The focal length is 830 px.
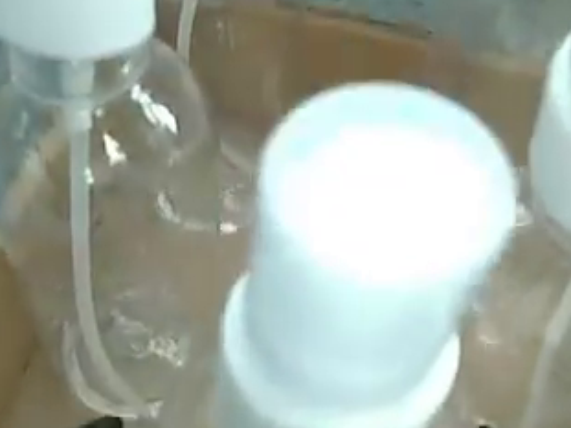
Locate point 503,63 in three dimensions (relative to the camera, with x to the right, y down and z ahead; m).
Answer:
(0.039, -0.027, 0.158)

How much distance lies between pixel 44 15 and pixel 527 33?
86mm

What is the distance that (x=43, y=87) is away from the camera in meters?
0.117

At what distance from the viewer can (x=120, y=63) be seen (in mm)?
116

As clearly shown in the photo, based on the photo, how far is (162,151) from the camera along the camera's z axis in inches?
5.03

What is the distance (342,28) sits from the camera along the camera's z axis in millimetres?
215

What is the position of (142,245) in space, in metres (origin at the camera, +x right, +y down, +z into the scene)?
(-0.024, 0.005, 0.137)

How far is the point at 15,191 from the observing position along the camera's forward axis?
0.127 metres

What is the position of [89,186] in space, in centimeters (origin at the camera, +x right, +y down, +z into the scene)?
(-3.0, -0.4, 12.7)

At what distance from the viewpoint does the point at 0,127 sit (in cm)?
12.4

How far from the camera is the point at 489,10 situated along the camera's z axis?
15.6 cm

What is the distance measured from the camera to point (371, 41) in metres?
0.216

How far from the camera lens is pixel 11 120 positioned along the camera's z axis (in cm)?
12.3
